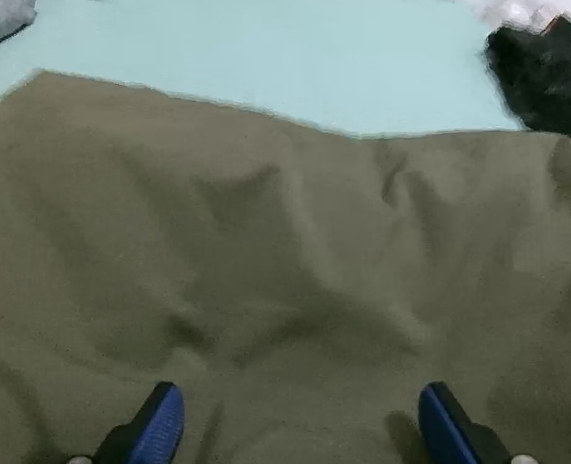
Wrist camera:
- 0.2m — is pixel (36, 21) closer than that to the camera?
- No
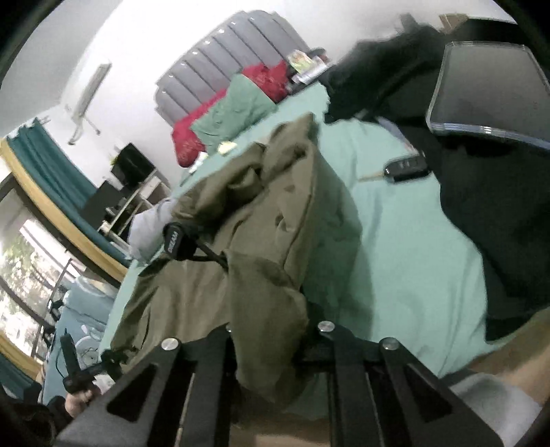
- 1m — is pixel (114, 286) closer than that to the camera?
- No
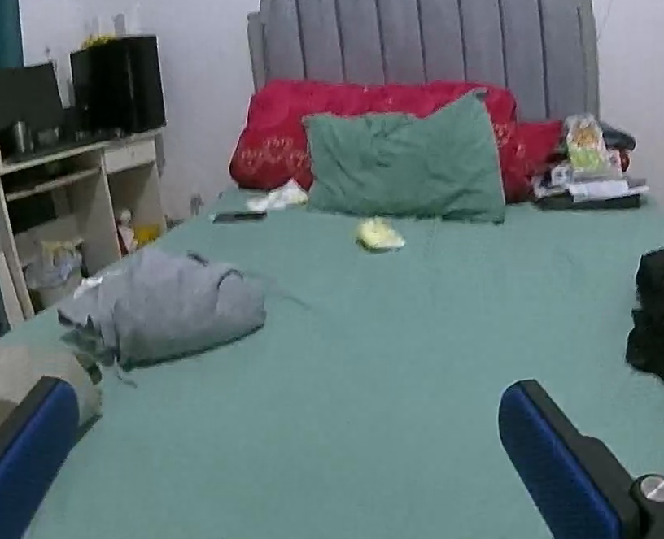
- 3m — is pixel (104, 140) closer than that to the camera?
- Yes
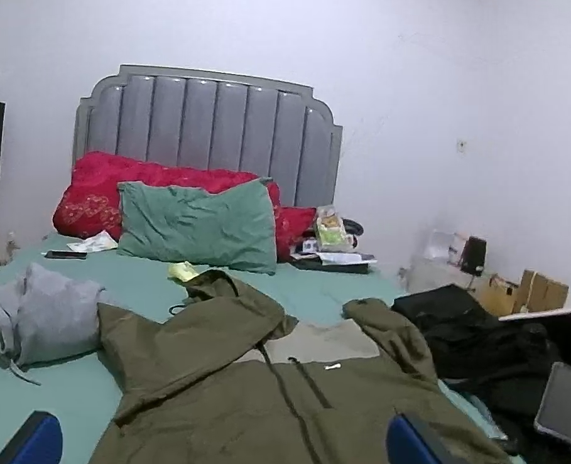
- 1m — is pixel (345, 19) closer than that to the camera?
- No
